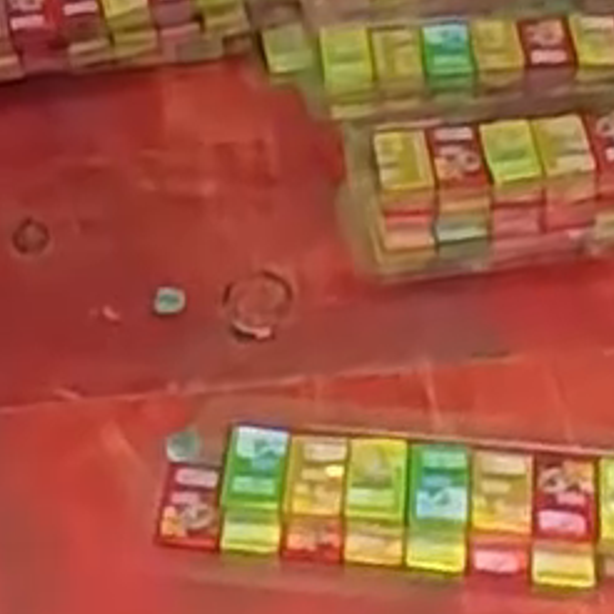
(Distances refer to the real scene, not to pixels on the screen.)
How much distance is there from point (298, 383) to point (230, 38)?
0.16 m

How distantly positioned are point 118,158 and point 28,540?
0.16 metres

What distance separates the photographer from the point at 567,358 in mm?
473

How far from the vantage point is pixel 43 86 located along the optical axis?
56.3cm

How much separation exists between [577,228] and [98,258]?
161mm

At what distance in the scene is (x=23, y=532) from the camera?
437 mm

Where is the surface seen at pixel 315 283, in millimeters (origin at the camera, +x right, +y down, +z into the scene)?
(3, -8, 500)

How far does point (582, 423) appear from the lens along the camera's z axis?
44.7 centimetres

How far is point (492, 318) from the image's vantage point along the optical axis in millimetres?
487

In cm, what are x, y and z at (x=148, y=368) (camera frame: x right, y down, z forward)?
(-5.0, 1.9, 47.6)

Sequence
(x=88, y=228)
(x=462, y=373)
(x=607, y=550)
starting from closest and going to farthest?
(x=607, y=550)
(x=462, y=373)
(x=88, y=228)

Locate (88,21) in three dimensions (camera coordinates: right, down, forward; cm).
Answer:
(-8.1, -10.6, 55.3)

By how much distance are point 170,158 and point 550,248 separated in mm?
140

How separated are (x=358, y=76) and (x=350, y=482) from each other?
15.9cm

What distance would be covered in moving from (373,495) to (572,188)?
12.7 cm

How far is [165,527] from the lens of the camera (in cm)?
42.7

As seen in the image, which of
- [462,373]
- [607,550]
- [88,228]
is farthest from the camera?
[88,228]

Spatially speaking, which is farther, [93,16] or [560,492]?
[93,16]

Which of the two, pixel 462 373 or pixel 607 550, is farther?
pixel 462 373

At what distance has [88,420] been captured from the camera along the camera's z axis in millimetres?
463

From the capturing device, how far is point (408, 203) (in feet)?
1.59

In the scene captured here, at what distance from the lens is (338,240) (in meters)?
0.51
